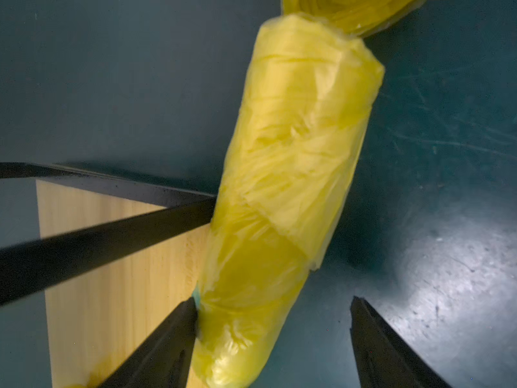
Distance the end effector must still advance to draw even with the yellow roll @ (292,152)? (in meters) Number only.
0.011
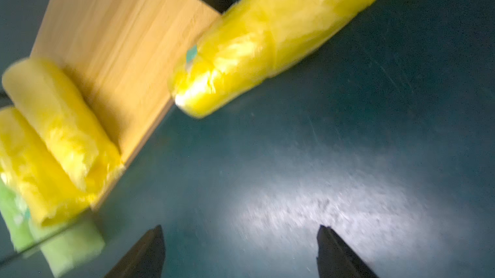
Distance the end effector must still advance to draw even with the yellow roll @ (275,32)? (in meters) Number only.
0.076
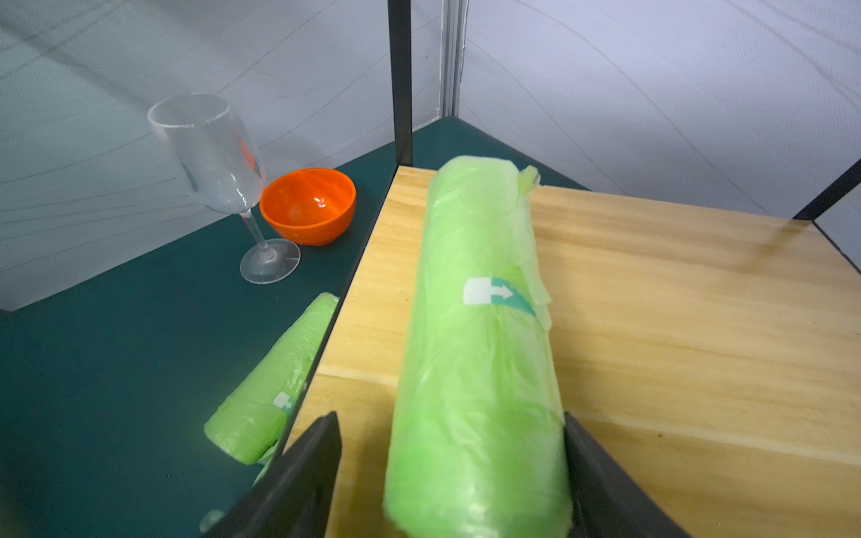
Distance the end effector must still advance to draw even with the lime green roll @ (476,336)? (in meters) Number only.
0.005
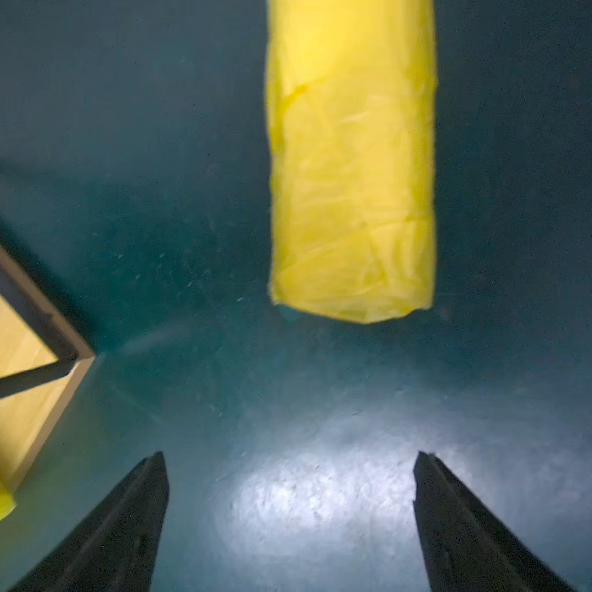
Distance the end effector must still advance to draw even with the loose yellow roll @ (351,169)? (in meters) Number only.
0.044
